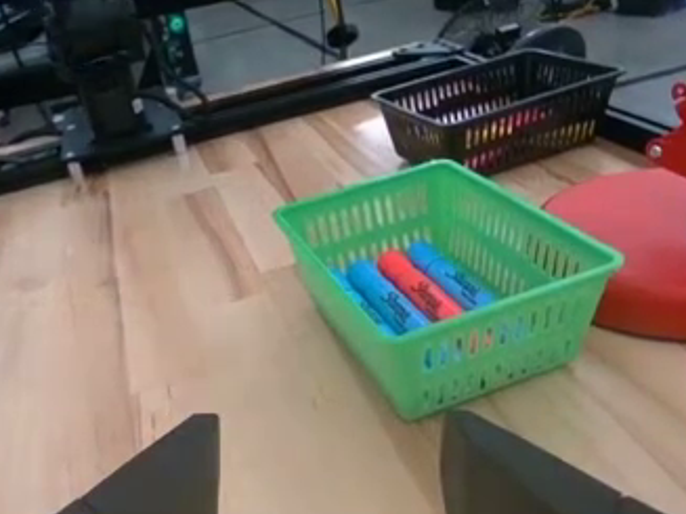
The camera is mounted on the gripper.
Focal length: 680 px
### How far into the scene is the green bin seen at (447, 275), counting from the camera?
Looks like 36.8 centimetres.

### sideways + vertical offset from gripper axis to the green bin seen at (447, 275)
The alignment correction needed for the green bin seen at (447, 275) in the tool frame is 8.5 centimetres right and 4.9 centimetres down.

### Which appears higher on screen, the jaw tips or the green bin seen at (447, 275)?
In the photo, the green bin seen at (447, 275) appears higher than the jaw tips.

